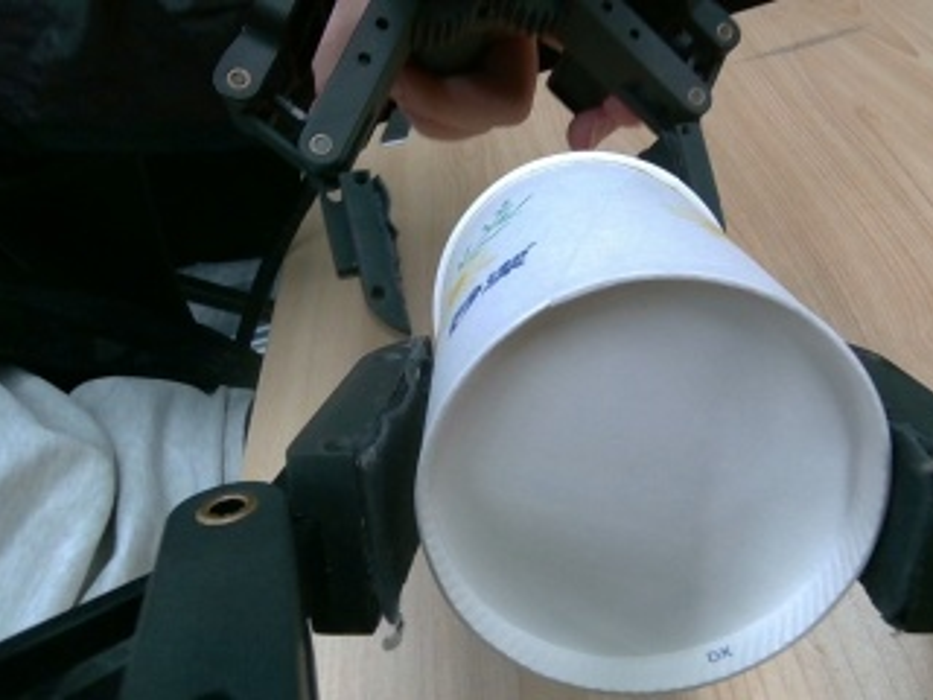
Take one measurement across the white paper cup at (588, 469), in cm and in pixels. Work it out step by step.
Real size ~ 5.1 cm
Edge pixels: (455, 606), (774, 281)
Size in pixels = sqrt((774 - 455)**2 + (606 - 281)**2) = 455 px
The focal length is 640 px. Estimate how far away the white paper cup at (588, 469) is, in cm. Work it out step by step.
Depth = focal length * real size / size in pixels = 640 * 5.1 / 455 = 7.2 cm
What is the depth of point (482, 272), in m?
0.086
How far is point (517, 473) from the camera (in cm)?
7.2
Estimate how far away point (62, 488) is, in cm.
27.4
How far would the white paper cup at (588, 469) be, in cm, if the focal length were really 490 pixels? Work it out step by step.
Depth = focal length * real size / size in pixels = 490 * 5.1 / 455 = 5.5 cm
